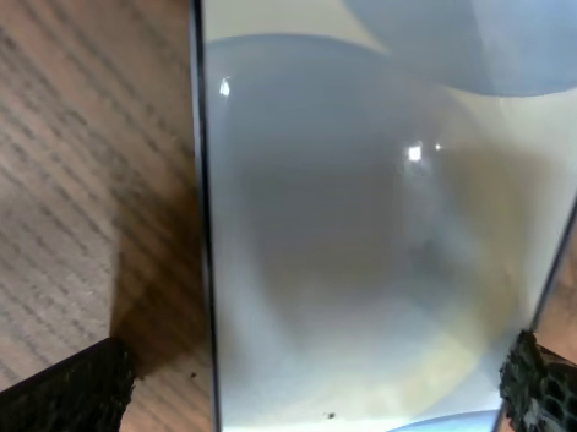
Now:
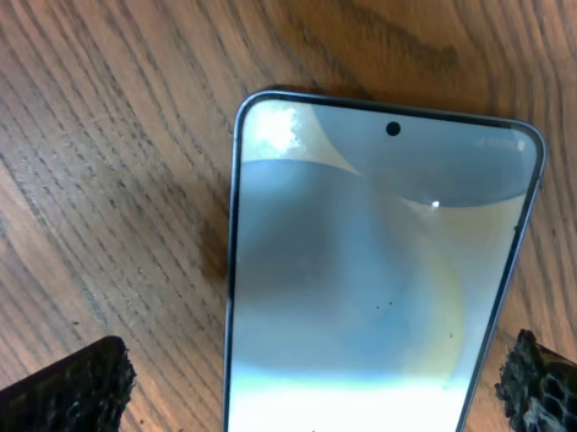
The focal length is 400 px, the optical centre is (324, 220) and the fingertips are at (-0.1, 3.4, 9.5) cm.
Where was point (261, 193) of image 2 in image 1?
[239, 93]
